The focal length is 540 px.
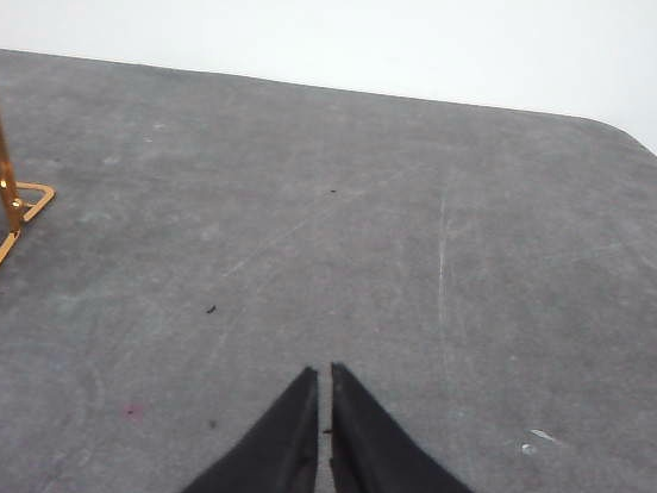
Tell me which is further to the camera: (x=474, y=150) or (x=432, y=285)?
(x=474, y=150)

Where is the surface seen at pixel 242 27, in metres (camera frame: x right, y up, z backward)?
(-0.104, 0.263, -0.654)

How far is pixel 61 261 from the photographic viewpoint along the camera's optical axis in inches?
12.96

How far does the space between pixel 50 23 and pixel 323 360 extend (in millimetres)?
592

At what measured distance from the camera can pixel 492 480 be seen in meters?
0.237

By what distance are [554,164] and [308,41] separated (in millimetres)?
322

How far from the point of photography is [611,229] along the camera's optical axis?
1.504 feet

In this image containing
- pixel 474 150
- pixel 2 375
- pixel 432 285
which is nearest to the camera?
pixel 2 375

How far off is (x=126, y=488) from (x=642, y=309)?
0.330 m

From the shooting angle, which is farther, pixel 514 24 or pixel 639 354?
pixel 514 24

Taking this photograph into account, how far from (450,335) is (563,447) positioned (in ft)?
0.273

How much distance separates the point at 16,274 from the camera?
31.3 cm

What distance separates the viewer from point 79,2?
2.097ft

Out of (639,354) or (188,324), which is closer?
(188,324)

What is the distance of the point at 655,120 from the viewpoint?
715mm

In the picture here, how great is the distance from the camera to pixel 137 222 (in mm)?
376

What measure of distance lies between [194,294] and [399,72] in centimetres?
47.2

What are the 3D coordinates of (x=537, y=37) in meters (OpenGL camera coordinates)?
(0.252, 0.252, -0.659)

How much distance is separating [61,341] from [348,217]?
222mm

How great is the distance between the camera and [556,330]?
332 mm

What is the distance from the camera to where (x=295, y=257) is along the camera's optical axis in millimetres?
364

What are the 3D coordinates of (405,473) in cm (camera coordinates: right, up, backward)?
(1.1, -3.3, -7.8)

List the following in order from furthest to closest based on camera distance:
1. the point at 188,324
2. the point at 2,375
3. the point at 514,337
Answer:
1. the point at 514,337
2. the point at 188,324
3. the point at 2,375
